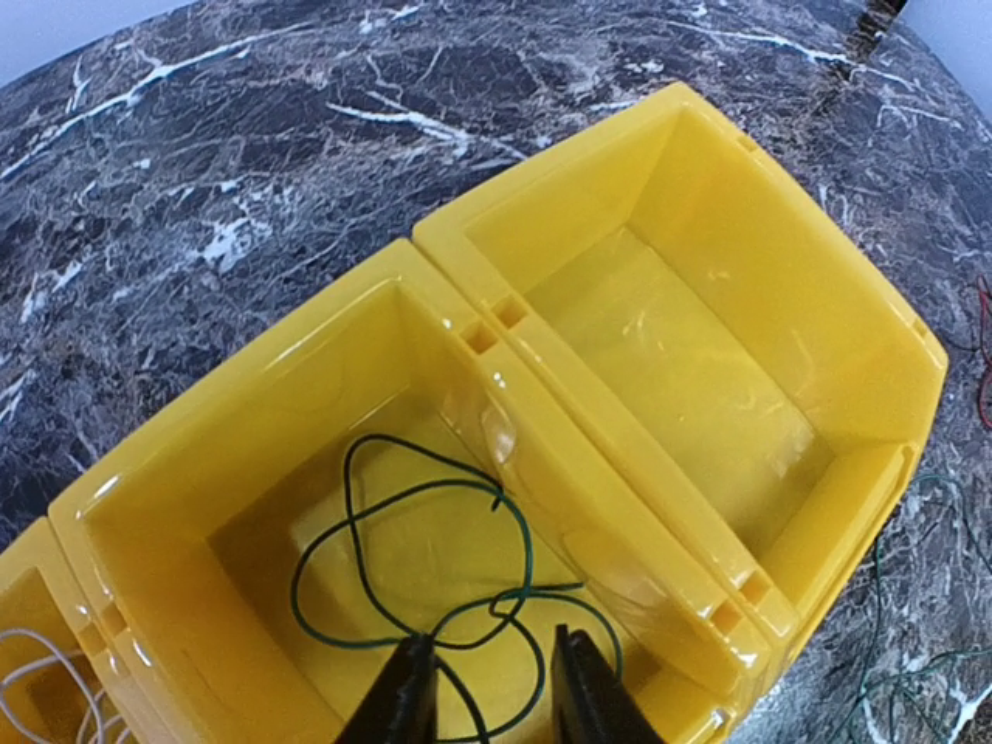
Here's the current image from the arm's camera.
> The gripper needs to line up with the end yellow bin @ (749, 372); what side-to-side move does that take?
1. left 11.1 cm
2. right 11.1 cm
2. right 11.1 cm
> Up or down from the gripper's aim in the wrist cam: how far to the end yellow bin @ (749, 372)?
Up 0.2 cm.
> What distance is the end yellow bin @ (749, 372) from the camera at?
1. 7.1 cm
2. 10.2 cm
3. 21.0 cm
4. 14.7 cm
3. 21.0 cm
